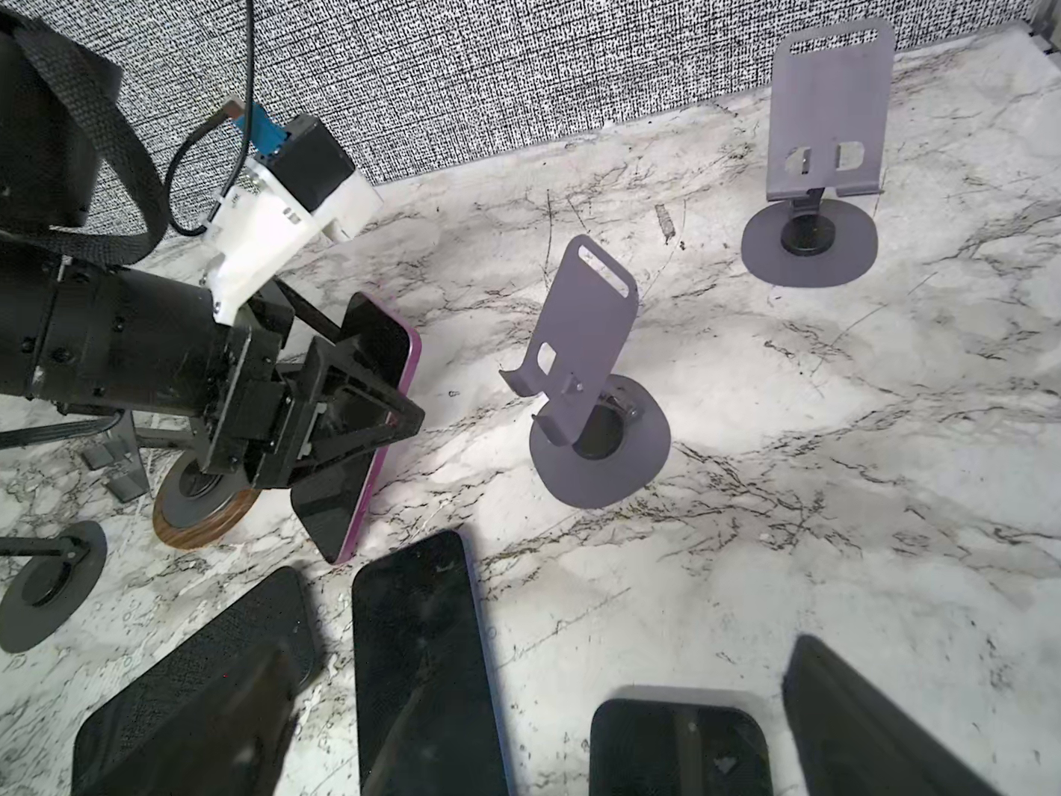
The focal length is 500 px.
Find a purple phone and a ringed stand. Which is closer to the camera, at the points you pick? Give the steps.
Purple phone: pixel (332, 495), depth ≈ 29.8 cm
Ringed stand: pixel (586, 411), depth ≈ 24.3 cm
Comparison: 24.3 < 29.8
Closer: ringed stand
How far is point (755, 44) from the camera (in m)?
0.46
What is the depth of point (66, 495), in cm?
43.1
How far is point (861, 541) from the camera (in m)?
0.24
